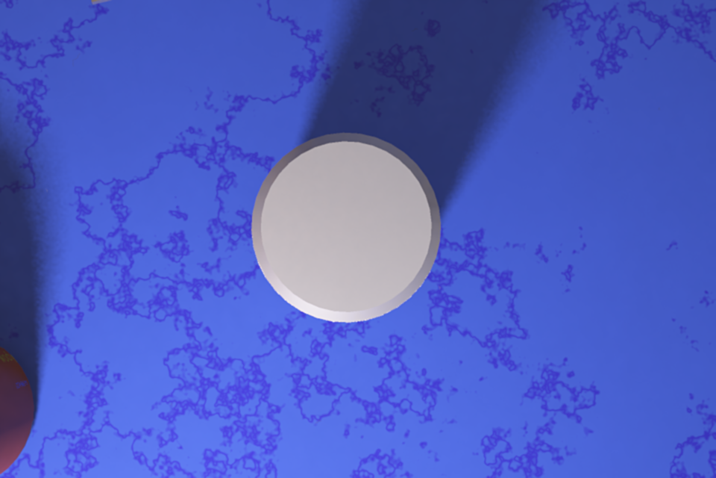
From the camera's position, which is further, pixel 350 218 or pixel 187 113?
pixel 187 113

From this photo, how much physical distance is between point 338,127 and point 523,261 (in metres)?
0.114

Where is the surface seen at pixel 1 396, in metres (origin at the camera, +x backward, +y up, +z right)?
(-0.436, -0.071, -0.159)

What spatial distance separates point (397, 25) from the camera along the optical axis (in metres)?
0.491

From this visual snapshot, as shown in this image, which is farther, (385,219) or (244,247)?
(244,247)

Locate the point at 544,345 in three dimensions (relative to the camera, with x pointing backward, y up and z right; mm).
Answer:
(-486, -53, 93)

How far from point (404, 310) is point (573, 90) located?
139mm

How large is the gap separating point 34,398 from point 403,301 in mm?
212

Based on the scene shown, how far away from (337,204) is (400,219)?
25mm

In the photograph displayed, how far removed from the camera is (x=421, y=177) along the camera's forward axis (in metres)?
0.380

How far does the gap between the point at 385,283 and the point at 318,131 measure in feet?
0.447

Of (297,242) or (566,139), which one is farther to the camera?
(566,139)

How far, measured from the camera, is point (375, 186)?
14.85 inches

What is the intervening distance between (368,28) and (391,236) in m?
0.155

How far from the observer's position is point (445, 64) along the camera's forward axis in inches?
19.31

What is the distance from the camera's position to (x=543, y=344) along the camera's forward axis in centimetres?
48.6

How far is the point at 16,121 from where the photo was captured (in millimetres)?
487

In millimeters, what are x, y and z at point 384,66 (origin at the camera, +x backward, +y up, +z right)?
(-490, 86, 13)

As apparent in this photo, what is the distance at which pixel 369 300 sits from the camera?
1.232ft

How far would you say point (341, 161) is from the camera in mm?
377

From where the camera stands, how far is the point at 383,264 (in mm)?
376
